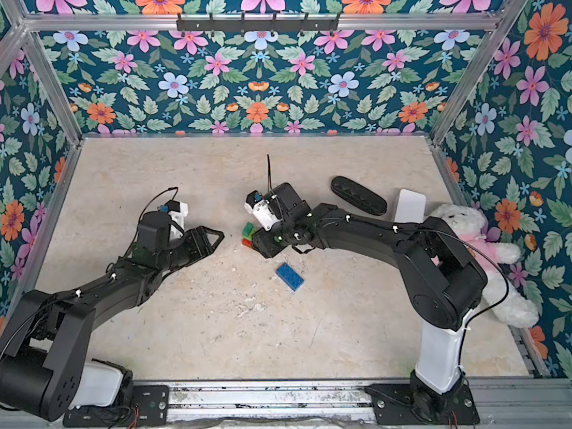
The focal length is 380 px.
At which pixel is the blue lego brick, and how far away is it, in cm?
(293, 279), 90.4 cm
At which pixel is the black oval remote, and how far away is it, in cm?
(346, 188), 105.8 cm
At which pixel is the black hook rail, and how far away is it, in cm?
(302, 25), 93.2 cm
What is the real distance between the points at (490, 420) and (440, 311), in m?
0.438
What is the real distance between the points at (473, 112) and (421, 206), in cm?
34.9
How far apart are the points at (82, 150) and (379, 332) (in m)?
0.977
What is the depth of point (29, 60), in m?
1.008
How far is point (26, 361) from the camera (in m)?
0.442
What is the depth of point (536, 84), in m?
0.864
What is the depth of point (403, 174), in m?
1.132
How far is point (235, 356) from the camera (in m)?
0.816
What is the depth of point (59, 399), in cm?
43.8
